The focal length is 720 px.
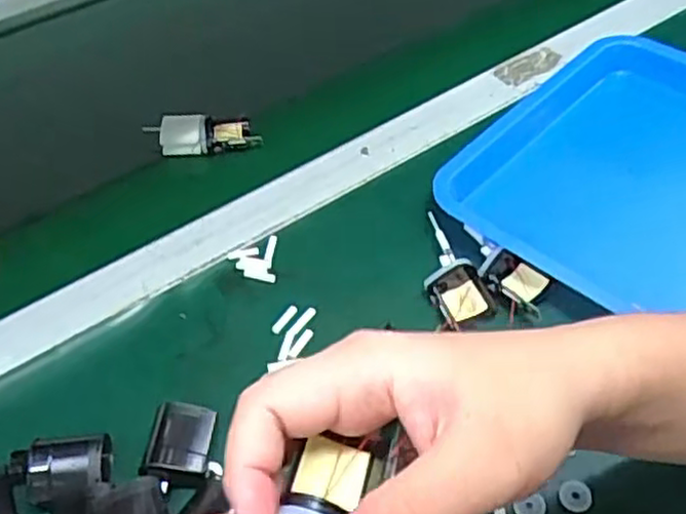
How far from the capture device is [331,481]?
26.1cm

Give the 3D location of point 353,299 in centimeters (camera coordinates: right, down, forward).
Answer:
(0.7, 2.9, 50.8)

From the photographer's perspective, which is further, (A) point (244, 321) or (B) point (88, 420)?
(A) point (244, 321)

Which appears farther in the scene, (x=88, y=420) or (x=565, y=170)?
(x=565, y=170)

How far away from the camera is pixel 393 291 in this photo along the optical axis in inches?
20.13

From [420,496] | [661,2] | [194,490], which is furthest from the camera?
[661,2]

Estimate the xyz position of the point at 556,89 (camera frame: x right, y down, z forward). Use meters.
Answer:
(0.180, -0.142, 0.608)

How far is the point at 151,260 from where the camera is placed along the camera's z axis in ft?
1.779

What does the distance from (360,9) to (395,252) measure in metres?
0.883

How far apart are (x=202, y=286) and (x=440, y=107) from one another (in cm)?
26.6

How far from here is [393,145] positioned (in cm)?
60.6

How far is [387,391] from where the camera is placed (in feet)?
0.809

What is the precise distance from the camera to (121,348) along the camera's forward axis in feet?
1.580

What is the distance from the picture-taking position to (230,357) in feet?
1.588

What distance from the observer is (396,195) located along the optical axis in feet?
1.892

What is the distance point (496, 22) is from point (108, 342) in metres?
0.582

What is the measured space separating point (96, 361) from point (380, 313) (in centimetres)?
19.1

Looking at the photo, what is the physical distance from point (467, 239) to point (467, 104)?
166 millimetres

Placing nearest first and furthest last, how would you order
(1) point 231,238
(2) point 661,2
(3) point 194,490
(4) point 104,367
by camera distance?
(3) point 194,490 → (4) point 104,367 → (1) point 231,238 → (2) point 661,2

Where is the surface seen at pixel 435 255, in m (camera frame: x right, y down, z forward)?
(0.066, -0.001, 0.518)

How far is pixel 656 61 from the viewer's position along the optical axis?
0.627 metres

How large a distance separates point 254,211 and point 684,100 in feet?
1.258

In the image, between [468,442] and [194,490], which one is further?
[194,490]
